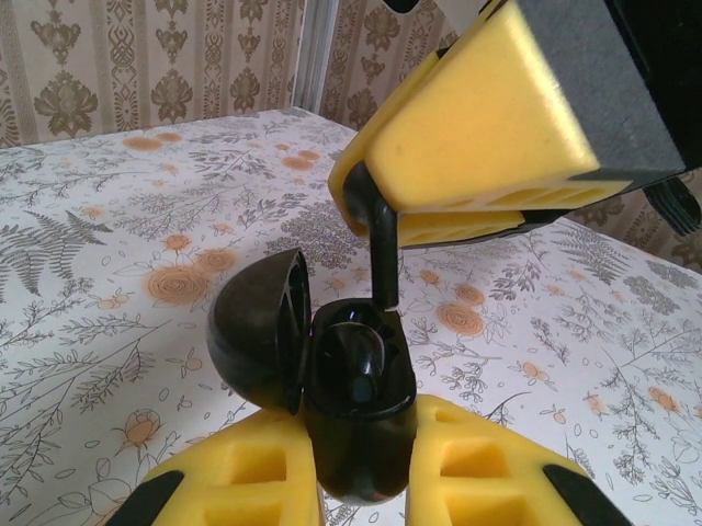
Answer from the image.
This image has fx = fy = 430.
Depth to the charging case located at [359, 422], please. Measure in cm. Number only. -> 6.7
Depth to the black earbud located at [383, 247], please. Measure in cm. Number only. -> 8.7
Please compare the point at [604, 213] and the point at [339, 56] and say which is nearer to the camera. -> point at [604, 213]
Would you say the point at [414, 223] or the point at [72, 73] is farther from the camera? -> point at [72, 73]
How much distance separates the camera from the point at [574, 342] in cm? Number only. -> 35.8
